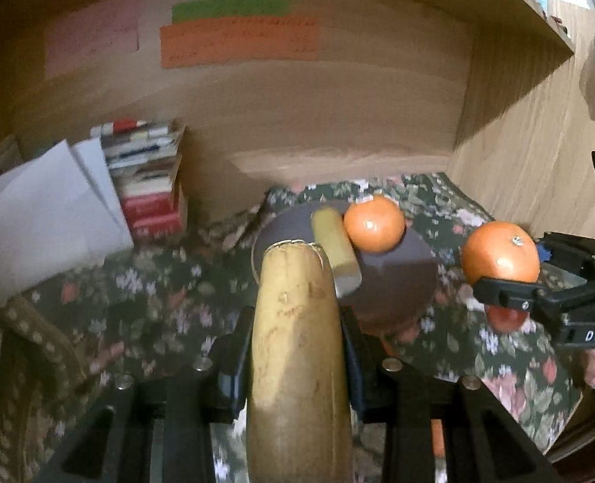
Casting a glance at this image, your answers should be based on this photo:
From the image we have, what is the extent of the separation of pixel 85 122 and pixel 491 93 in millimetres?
647

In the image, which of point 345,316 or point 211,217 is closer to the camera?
point 345,316

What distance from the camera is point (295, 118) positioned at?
0.36m

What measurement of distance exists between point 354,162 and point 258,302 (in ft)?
1.26

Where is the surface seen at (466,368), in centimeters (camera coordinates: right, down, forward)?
(15.0, 11.2, 18.4)

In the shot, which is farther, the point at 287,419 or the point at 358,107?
the point at 358,107

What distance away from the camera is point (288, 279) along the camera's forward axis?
0.331 feet

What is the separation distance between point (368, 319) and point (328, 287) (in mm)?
137

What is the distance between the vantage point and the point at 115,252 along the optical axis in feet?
0.82

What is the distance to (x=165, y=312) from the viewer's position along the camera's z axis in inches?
8.82

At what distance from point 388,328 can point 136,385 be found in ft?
0.63

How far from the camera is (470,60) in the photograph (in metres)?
0.34

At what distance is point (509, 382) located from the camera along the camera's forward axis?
16.2 cm

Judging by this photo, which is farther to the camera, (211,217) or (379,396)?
(211,217)

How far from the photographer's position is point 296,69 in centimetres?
31.1

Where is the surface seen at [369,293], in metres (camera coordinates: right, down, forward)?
(0.070, 0.051, 0.252)

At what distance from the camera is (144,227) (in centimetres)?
27.5

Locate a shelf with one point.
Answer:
[530,20]
